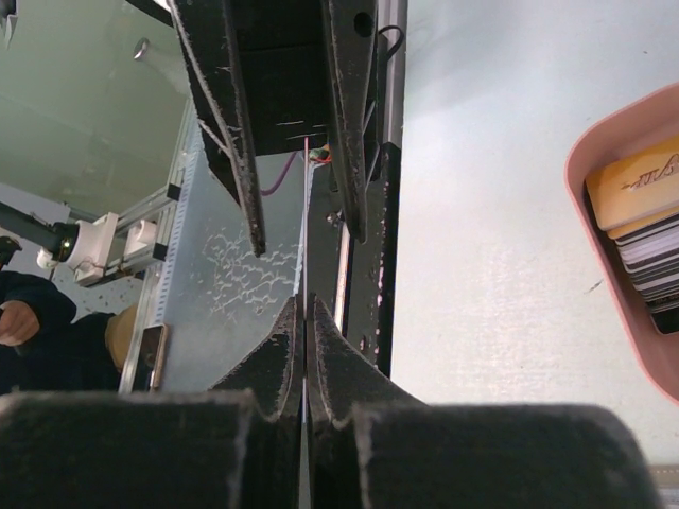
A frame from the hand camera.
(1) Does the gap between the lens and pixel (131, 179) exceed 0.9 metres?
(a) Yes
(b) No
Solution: a
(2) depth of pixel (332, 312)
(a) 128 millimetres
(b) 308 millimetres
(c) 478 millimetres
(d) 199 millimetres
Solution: c
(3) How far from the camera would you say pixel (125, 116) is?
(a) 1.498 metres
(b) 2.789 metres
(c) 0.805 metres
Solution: a
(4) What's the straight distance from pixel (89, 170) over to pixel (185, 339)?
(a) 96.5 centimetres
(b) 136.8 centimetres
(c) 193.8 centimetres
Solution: b
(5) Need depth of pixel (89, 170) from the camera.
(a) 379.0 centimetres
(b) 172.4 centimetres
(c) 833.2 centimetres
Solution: b
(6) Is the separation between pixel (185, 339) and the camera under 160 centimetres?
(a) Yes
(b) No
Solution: a
